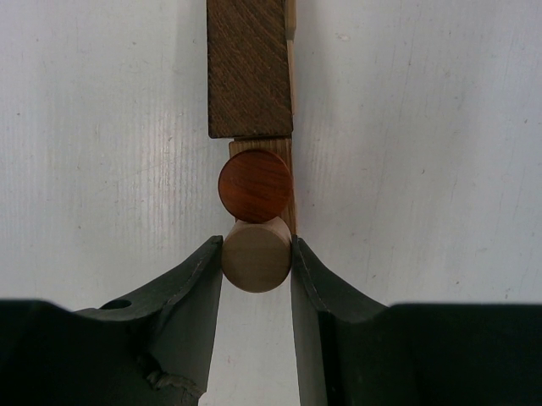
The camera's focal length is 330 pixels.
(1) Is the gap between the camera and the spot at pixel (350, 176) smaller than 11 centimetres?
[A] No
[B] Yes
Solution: A
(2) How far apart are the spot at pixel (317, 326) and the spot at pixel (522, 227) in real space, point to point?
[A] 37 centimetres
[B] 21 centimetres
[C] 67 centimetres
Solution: B
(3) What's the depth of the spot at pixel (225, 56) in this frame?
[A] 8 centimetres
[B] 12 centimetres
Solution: B
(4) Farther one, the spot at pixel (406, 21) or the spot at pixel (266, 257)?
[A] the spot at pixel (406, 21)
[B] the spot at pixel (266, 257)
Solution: A
